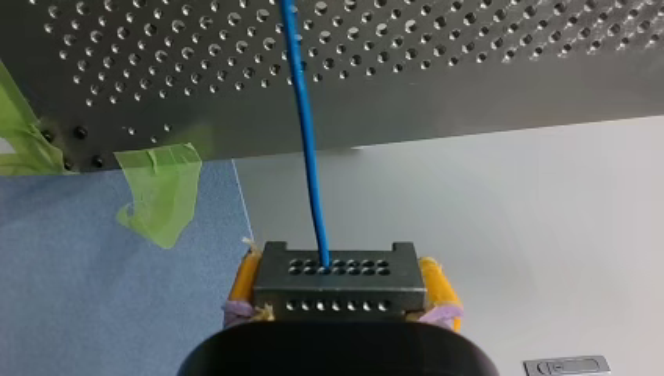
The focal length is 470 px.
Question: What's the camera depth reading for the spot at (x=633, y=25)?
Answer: The picture puts the spot at (x=633, y=25) at a depth of 32.8 centimetres.

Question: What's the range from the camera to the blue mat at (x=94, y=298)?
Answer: The range from the camera to the blue mat at (x=94, y=298) is 55.3 centimetres.

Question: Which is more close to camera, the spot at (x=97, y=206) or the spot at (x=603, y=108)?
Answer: Comparing how far the spot at (x=97, y=206) and the spot at (x=603, y=108) are from the camera, the nearer is the spot at (x=603, y=108).

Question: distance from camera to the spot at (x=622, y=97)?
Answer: In camera coordinates, the spot at (x=622, y=97) has a depth of 36.8 centimetres.

